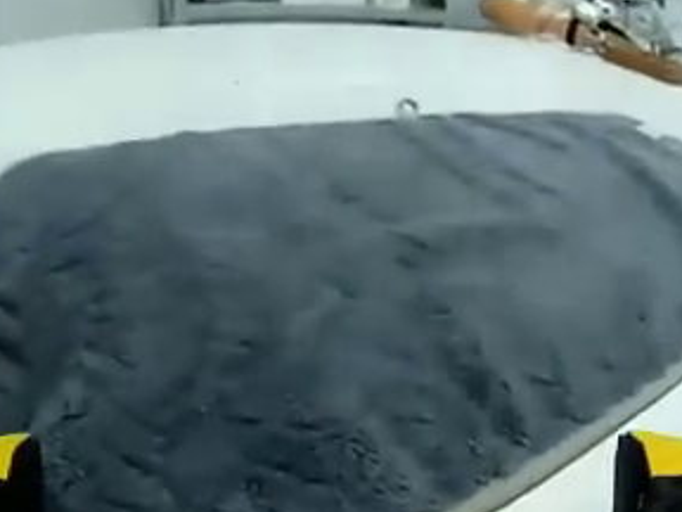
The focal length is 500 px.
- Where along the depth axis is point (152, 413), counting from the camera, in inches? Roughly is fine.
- 6 in
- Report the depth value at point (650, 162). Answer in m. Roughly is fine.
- 0.42 m
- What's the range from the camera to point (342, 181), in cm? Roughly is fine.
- 31 cm
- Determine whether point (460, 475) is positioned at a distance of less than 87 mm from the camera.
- no
